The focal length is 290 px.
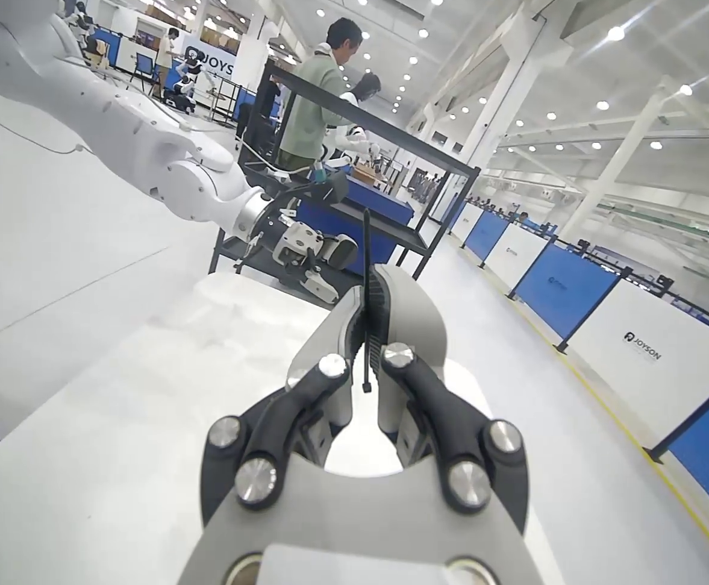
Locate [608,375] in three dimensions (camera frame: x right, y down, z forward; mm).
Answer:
(2577, 836, 2779)

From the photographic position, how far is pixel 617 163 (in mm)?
3668

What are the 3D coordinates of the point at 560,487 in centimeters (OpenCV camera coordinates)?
(113.0, 106.5, 149.1)

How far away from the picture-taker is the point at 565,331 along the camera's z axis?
349.8 centimetres

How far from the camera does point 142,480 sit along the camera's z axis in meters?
0.235

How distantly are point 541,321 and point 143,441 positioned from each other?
4902 mm

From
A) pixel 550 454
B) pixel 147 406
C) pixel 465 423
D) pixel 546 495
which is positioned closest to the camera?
pixel 465 423

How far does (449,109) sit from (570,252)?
406.2cm

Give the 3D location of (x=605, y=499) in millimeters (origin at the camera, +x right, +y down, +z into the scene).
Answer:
(1441, 1190, 1523)

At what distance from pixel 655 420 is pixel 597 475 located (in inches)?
44.15

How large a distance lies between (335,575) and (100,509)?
0.281 m

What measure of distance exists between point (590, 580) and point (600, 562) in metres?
0.155

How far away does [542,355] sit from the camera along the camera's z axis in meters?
3.115

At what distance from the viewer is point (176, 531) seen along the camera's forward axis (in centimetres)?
21.6

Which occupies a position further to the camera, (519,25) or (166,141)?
(519,25)

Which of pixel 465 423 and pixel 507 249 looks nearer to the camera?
pixel 465 423

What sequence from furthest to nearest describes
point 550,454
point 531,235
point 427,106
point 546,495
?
point 427,106 > point 531,235 > point 550,454 > point 546,495

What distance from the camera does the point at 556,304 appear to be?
3.796 metres

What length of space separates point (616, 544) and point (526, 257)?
4093 millimetres

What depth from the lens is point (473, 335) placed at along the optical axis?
2852 mm

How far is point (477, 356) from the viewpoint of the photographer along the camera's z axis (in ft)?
8.156

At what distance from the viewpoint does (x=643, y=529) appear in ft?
4.621

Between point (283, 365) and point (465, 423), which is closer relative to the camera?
point (465, 423)
